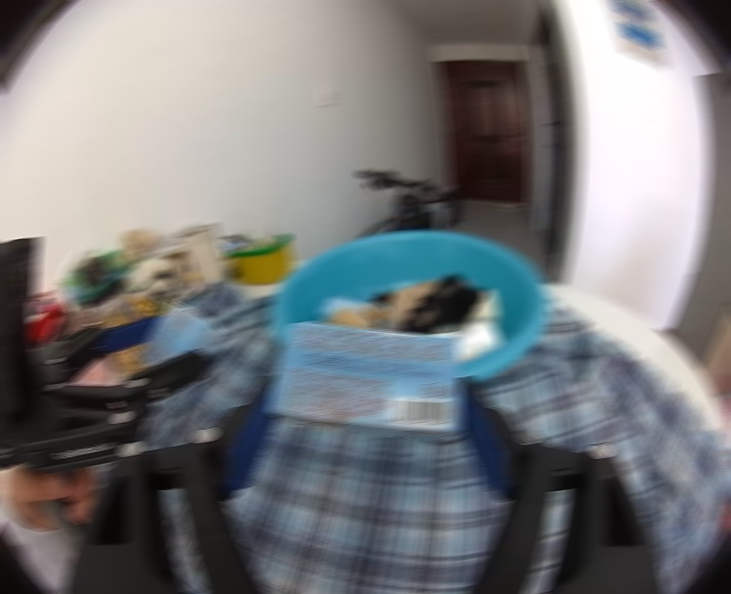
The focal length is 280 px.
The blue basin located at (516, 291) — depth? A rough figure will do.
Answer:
0.33 m
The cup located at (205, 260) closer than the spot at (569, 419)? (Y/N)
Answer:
N
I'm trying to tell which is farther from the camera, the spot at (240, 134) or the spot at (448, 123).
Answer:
The spot at (448, 123)
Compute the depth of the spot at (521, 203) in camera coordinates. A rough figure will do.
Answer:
3.42 m
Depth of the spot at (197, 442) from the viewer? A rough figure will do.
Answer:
0.07 m
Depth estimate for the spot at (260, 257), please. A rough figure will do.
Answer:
0.57 m
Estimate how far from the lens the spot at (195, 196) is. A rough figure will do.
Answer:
0.71 m
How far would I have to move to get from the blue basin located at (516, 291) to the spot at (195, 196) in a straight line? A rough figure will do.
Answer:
0.87 m
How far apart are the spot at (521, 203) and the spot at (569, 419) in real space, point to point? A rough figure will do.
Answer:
4.13 m
